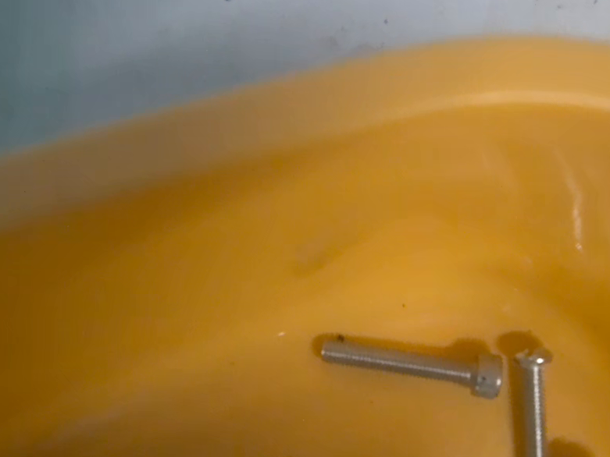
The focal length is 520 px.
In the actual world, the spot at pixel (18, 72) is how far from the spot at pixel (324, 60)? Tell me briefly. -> Best guess: 5.9 centimeters.
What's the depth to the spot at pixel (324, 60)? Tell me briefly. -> 11.6 centimeters.
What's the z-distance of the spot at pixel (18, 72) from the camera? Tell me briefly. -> Depth: 12.3 centimeters.
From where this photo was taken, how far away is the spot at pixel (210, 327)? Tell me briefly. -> I'd say 10.6 centimeters.
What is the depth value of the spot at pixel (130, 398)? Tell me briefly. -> Estimated at 10.7 centimeters.
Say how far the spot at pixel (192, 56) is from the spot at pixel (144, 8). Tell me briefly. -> They're about 1.2 centimeters apart.
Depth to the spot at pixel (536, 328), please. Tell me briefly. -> Roughly 9.8 centimeters from the viewpoint.
